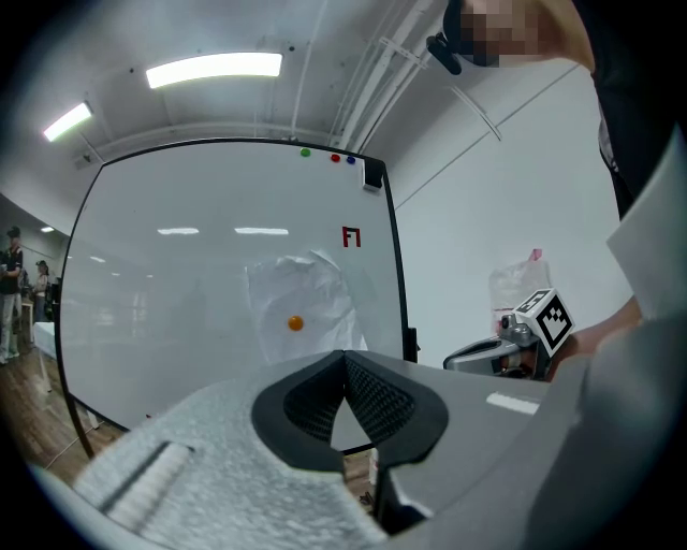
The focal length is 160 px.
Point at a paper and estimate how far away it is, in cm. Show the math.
Pixel: (306, 290)
Edges: (253, 320), (350, 296)
Apparent span = √((350 - 253)² + (320 - 296)²) = 100 px
True span ≈ 21.5 cm
Distance = focal length × true span / apparent span = 160 × 21.5 / 100 = 34.4 cm
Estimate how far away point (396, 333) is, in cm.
40.1
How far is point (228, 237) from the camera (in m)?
0.325
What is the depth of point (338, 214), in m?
0.423
